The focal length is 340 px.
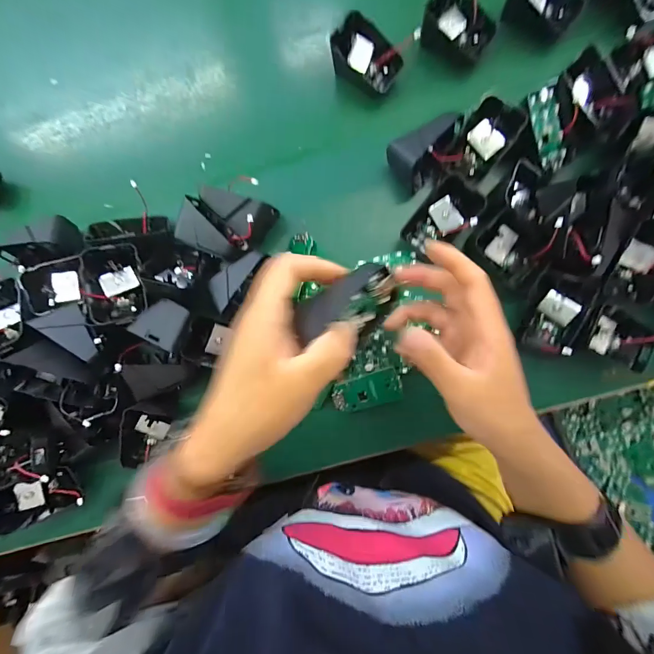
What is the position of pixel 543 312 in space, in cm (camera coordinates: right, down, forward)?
(19.3, -1.3, 30.1)

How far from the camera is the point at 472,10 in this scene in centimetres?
32.0

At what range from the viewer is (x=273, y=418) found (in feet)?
0.611

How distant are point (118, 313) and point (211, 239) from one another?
0.102 metres

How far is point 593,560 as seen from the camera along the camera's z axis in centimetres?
25.0

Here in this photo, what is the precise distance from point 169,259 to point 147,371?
0.105 m

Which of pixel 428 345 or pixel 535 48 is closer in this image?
pixel 428 345

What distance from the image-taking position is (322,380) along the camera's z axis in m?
0.186

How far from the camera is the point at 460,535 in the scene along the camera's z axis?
0.231 meters

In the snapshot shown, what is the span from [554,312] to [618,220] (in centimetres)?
8.8

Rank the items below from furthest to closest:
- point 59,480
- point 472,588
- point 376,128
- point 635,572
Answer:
point 376,128 → point 59,480 → point 635,572 → point 472,588

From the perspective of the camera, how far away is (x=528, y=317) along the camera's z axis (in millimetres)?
308

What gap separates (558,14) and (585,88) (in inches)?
3.61

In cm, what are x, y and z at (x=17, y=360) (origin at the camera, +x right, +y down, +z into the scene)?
(-24.6, 2.7, 26.8)

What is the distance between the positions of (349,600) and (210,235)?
280 mm

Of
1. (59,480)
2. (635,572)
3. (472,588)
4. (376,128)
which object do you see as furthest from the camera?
(376,128)

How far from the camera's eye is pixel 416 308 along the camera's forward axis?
26.4 centimetres

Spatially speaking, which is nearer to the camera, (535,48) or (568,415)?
(535,48)

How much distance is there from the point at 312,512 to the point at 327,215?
0.285 metres

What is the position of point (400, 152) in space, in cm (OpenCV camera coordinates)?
(6.5, -15.4, 29.8)

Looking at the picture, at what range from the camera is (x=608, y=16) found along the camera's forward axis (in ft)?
1.096

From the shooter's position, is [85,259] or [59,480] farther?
[59,480]

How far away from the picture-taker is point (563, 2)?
12.92 inches
